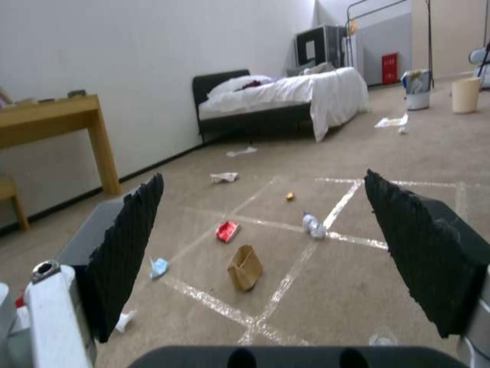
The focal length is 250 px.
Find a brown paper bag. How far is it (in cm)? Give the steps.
Pixel: (244, 267)
Edge pixels: (230, 275), (258, 261)
Size in the image = √((258 − 230)² + (275 − 261)²) = 31 px
True size ≈ 12.5 cm
Depth = focal length × true size ÷ size in the image = 250 × 12.5 ÷ 31 = 100.8 cm
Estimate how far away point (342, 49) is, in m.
6.070
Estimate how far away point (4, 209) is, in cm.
221.7
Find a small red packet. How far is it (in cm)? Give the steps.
Pixel: (227, 230)
Edge pixels: (219, 238), (235, 223)
Size in the image = √((235 − 219)² + (238 − 223)²) = 22 px
True size ≈ 12.2 cm
Depth = focal length × true size ÷ size in the image = 250 × 12.2 ÷ 22 = 138.6 cm
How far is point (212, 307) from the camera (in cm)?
91.4
